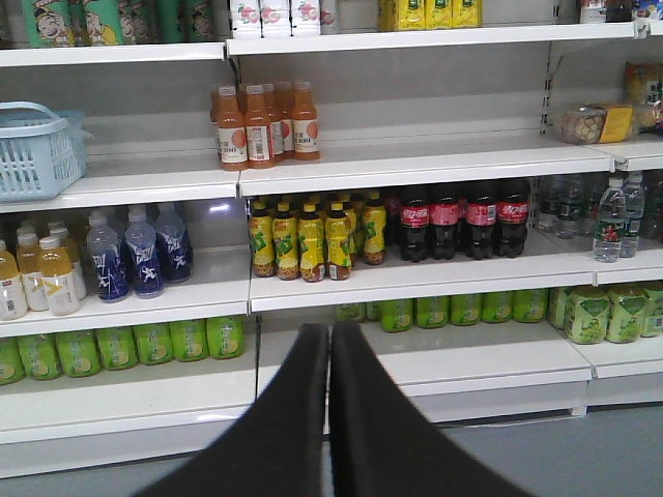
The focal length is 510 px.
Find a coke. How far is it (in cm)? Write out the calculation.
Pixel: (412, 199)
Edge pixels: (401, 223), (428, 223)
Apparent span = 428 − 401 = 27 px
Actual span ≈ 7.3 cm
Distance from the camera = focal length × actual span / apparent span = 510 × 7.3 / 27 = 137.9 cm
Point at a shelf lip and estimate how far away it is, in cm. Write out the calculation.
Pixel: (620, 30)
Edge pixels: (227, 47), (634, 29)
Apparent span = √((634 − 227)² + (47 − 29)²) = 407 px
Actual span ≈ 87.4 cm
Distance from the camera = focal length × actual span / apparent span = 510 × 87.4 / 407 = 109.5 cm
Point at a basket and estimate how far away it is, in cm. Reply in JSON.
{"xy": [42, 147], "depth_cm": 104.1}
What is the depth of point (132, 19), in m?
1.129
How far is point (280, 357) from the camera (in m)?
1.456
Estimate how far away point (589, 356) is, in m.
1.410
